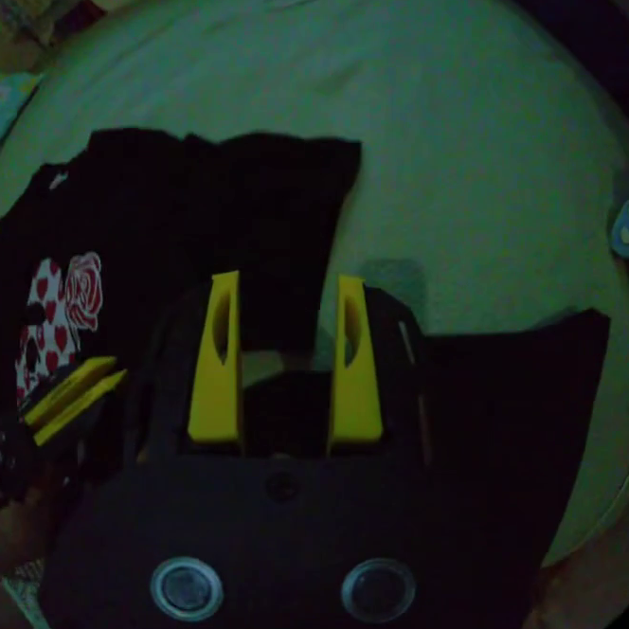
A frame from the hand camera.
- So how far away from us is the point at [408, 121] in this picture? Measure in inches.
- About 10.5 inches.
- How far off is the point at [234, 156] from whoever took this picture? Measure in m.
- About 0.283 meters.
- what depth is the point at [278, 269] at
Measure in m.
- About 0.259 meters.
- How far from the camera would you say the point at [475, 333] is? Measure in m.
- About 0.231 meters.
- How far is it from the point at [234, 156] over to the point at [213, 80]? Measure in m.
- About 0.219 meters.
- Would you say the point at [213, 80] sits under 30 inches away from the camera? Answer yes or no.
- Yes.
